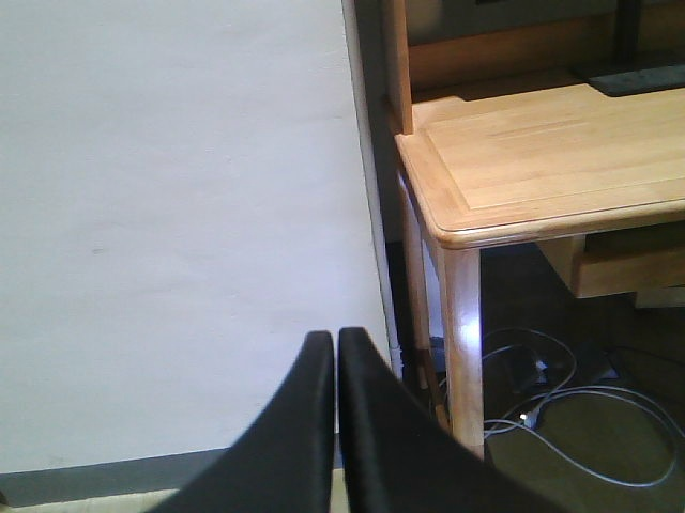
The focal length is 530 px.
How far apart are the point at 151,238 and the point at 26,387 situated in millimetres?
443

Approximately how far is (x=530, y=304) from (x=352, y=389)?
1577 millimetres

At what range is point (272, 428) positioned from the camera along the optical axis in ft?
0.257

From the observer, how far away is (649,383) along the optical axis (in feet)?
4.156

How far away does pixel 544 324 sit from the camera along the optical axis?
1.474 metres

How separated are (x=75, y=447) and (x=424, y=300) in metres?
0.810

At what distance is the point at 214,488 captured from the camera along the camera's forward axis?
63mm

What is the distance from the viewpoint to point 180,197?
83.7 centimetres

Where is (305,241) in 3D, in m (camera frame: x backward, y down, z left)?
(-0.883, 0.013, 0.042)

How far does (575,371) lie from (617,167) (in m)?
0.885

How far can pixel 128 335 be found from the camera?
3.194ft

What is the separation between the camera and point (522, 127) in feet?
2.432

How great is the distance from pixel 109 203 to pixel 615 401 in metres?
1.166

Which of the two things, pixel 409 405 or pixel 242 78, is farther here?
pixel 242 78

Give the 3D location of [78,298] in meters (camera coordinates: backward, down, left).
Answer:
(-0.930, 0.114, 0.438)

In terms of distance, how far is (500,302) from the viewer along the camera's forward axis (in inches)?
61.65

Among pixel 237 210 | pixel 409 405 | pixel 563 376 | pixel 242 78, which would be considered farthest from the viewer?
pixel 563 376

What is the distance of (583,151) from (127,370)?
0.864 m

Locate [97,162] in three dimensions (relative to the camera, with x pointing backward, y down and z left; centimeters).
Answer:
(-80.6, -10.7, 35.1)

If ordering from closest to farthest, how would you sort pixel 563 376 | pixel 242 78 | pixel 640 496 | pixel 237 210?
pixel 242 78 → pixel 237 210 → pixel 640 496 → pixel 563 376

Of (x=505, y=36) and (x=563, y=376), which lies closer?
(x=505, y=36)

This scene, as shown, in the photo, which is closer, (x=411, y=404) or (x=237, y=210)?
(x=411, y=404)

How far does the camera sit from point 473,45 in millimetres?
946
